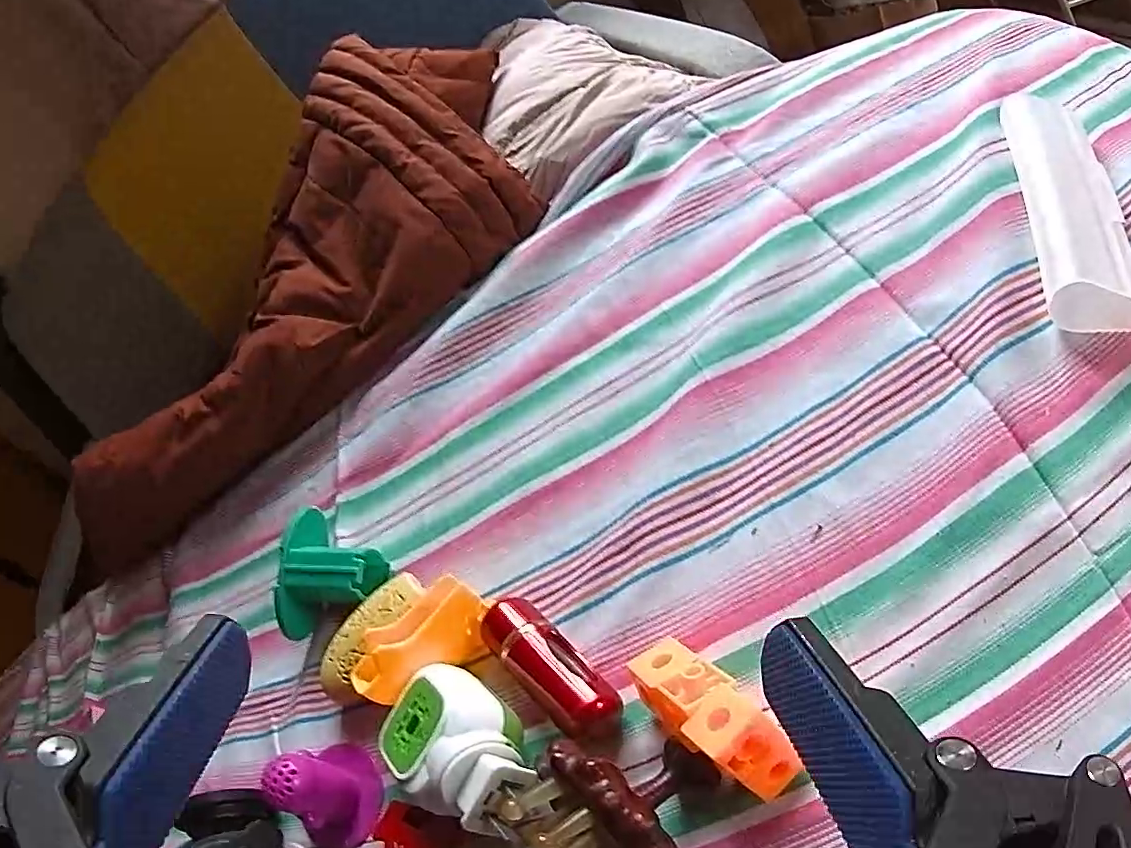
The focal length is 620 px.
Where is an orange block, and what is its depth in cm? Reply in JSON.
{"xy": [720, 715], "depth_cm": 15.9}
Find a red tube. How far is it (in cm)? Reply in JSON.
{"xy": [555, 669], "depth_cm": 22.0}
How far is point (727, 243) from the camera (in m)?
0.317
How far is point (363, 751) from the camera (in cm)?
26.6
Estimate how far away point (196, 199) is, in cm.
82.9
